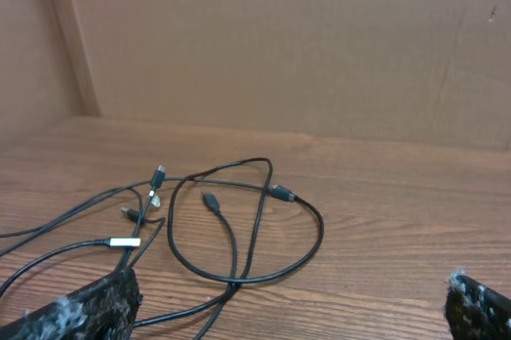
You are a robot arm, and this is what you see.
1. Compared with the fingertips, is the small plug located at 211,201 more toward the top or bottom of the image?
top
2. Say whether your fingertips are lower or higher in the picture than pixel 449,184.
lower
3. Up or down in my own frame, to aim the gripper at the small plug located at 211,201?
down
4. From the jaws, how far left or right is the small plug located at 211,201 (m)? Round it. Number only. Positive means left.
+0.11
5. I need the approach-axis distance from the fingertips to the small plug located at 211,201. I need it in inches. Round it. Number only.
11
